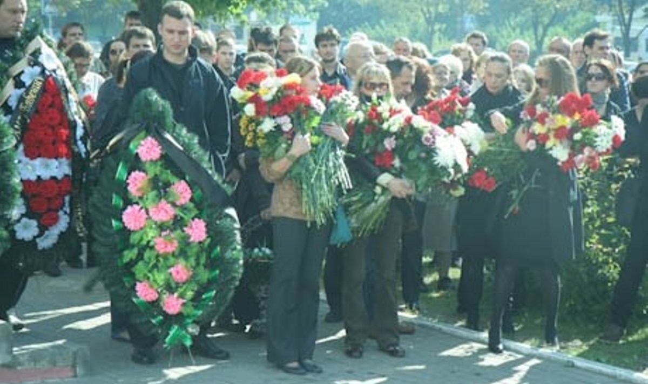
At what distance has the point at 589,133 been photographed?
15563 millimetres

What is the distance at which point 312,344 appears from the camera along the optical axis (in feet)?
49.2

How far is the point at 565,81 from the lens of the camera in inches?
640

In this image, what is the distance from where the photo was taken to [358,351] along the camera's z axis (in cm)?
1565

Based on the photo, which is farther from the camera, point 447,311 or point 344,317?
point 447,311

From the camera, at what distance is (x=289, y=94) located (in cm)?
1438

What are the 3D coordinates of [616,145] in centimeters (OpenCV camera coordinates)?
(208, -33, 1569)

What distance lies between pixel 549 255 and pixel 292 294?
2.26 meters

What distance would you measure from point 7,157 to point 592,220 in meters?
6.03

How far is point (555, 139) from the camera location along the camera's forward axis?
15550mm

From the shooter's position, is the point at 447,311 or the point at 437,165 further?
the point at 447,311

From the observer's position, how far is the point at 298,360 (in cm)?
1481

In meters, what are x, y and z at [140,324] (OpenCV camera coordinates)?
(-1.19, 0.86, 14.30)

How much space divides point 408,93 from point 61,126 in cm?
379

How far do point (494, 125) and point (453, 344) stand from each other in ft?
5.48

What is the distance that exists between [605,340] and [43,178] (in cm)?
474

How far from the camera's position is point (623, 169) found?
18428mm

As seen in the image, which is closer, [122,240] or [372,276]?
[122,240]

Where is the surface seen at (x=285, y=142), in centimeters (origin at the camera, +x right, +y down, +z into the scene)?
(-25, -32, 1442)

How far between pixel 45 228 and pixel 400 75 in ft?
12.4

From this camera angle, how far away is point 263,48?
73.0 ft
